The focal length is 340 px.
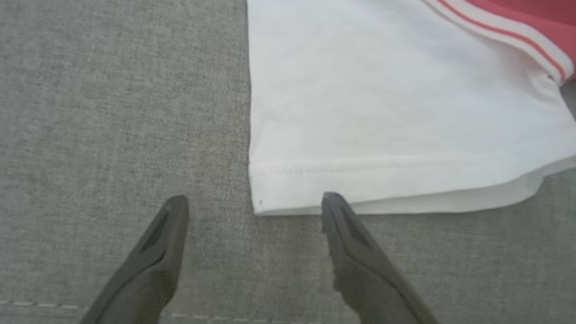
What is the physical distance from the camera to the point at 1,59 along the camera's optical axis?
0.317 feet

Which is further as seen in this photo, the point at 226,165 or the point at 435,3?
the point at 435,3

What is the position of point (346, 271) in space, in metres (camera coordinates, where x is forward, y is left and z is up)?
(0.082, -0.014, -0.026)

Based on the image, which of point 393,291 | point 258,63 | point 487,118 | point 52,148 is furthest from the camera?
point 487,118

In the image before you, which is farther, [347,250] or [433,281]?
[433,281]

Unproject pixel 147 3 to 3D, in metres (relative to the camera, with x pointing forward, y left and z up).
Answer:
(0.117, 0.050, 0.056)

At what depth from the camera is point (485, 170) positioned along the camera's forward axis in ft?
0.437

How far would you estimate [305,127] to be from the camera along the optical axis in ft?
0.397

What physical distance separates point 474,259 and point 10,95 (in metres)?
0.170

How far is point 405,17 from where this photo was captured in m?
0.151

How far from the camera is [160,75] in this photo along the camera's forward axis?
0.111 metres

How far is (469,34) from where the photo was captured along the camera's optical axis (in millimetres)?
160

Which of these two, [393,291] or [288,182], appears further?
[288,182]

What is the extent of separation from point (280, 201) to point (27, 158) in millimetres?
79

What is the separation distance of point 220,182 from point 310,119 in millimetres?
39

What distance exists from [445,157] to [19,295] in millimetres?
150

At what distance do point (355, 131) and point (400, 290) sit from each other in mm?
67

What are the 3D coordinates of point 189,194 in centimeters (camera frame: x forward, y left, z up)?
(10.5, 3.2, -1.0)

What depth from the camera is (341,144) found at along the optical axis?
0.405 ft

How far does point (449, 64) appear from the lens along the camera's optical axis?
0.496 feet

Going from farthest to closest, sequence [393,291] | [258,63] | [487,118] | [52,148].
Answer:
1. [487,118]
2. [258,63]
3. [52,148]
4. [393,291]

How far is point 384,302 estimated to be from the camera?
7.0 cm

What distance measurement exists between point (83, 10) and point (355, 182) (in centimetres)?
11.0
